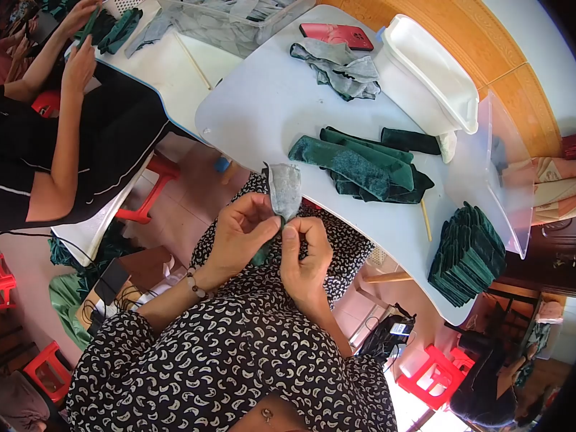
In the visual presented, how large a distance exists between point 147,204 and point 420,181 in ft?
3.184

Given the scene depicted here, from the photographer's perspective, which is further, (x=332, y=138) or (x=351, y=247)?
(x=351, y=247)

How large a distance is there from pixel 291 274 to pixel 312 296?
5.0cm

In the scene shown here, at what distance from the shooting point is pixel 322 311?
315mm

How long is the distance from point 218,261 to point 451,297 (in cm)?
50.1

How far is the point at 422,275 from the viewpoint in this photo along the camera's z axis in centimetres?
39.3

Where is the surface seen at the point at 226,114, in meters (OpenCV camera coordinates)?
(-0.096, -0.161, 0.316)

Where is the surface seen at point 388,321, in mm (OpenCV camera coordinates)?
(426, 436, 778)

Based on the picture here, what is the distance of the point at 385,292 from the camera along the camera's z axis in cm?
111.7

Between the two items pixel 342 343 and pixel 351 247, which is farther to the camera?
pixel 351 247

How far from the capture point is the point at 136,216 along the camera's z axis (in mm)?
817

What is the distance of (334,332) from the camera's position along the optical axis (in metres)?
0.342

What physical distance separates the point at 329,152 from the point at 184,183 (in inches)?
32.84

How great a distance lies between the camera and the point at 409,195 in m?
0.365

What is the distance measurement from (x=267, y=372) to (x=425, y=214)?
398mm

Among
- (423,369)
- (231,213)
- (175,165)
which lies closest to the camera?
(231,213)

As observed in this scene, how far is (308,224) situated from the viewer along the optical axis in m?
0.284

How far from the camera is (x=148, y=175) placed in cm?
80.4

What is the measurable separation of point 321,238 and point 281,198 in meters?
0.072

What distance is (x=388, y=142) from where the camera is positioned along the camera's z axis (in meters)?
0.366

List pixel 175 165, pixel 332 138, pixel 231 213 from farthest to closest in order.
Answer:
pixel 175 165
pixel 332 138
pixel 231 213

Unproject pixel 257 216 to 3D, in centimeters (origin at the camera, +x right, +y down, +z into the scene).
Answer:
(-4.3, 0.0, 31.6)
